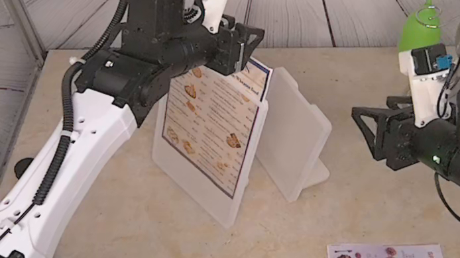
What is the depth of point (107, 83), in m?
0.529
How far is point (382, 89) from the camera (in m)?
1.167
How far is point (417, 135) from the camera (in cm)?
58.0
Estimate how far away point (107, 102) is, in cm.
51.5
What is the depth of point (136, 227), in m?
0.950
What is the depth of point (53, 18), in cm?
119.5
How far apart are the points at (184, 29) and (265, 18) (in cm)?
57.4
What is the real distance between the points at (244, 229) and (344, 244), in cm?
18.5
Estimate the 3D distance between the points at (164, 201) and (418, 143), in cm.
56.3
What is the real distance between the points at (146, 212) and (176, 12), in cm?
51.8
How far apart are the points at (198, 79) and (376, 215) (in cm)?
43.2
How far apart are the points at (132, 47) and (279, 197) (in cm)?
52.1
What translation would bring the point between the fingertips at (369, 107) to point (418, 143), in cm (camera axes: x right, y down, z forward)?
3.2, 3.7, -10.0
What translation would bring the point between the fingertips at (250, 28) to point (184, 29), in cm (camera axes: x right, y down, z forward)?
-8.5, 1.5, -10.8
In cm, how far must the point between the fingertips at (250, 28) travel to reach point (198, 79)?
14.7
